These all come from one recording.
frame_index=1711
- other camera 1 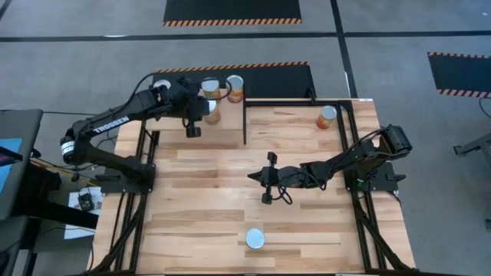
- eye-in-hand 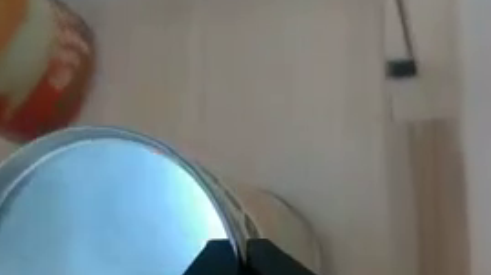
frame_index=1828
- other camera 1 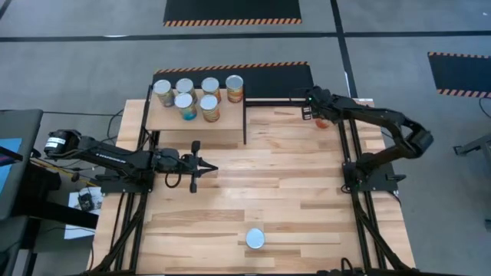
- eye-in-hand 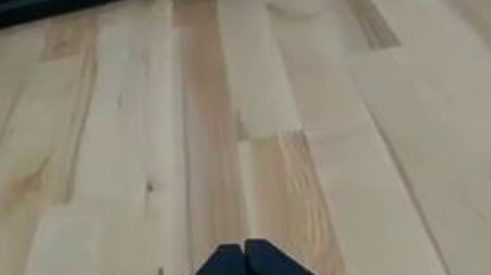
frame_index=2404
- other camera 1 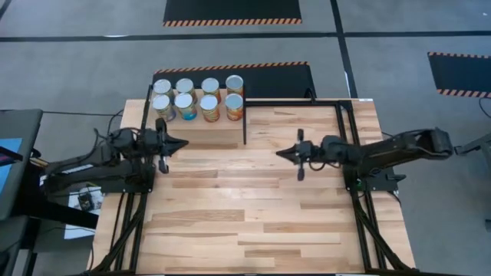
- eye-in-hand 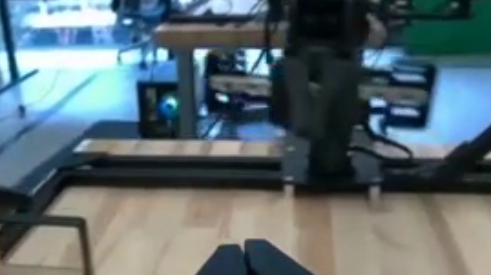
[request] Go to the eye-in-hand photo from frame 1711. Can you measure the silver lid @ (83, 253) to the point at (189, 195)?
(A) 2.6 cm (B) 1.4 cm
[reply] A
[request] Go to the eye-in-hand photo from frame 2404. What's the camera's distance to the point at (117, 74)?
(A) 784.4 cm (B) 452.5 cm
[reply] B
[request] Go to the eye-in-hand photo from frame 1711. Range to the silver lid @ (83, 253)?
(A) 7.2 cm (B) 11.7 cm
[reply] B
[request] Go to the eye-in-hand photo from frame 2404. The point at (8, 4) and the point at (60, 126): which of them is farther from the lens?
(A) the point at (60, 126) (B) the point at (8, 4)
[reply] B
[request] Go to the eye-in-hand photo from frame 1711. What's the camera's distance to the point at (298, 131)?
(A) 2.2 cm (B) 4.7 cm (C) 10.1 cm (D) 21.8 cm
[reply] D
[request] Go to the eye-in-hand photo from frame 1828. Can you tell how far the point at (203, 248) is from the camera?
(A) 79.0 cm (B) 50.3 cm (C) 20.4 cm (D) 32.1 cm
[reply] D
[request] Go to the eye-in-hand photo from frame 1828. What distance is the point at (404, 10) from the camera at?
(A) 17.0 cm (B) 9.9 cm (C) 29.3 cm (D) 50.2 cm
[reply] D
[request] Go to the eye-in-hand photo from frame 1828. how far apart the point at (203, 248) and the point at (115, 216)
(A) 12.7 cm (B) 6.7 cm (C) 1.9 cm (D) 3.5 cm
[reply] B
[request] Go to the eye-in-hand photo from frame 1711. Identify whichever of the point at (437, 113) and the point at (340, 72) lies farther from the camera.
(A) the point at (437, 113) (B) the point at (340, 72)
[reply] A
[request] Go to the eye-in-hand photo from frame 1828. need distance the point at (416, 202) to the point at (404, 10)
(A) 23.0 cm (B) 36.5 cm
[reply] A
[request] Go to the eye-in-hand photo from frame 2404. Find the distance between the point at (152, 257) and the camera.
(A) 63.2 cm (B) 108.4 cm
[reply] A
